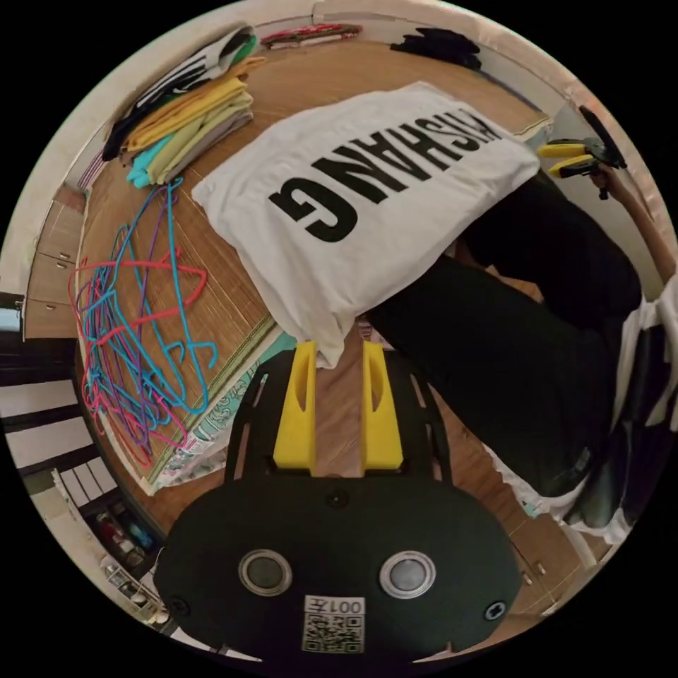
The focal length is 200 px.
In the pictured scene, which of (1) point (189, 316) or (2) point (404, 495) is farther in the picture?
(1) point (189, 316)

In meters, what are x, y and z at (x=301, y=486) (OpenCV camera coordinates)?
(-0.012, 0.041, 0.048)

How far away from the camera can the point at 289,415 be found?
7.6 cm

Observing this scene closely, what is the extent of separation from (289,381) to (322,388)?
2.624 ft

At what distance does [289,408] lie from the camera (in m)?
0.079

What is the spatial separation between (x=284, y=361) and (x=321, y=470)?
1012 millimetres

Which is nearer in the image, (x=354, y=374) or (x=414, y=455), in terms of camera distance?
(x=414, y=455)

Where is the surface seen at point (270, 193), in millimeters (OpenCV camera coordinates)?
(-84, -176, 181)

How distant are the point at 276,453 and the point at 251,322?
0.194 metres

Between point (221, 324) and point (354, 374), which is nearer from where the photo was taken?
point (221, 324)

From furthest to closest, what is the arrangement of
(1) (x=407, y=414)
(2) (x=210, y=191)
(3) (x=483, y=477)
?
1. (3) (x=483, y=477)
2. (2) (x=210, y=191)
3. (1) (x=407, y=414)

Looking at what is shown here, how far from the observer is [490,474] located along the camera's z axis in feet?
2.765

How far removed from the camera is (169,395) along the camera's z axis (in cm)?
23.1

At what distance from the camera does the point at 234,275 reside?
0.739 ft

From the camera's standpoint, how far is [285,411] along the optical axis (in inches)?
3.05

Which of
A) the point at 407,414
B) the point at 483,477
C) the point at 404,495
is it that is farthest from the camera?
the point at 483,477

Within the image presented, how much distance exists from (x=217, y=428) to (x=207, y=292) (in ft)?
0.661

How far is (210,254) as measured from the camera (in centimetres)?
22.9

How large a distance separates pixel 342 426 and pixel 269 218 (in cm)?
86.4

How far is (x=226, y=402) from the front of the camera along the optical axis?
24.0 cm

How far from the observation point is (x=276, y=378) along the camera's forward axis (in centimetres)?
9.2

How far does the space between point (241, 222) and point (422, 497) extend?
0.904ft

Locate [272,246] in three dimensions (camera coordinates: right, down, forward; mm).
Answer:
(-74, -104, 187)
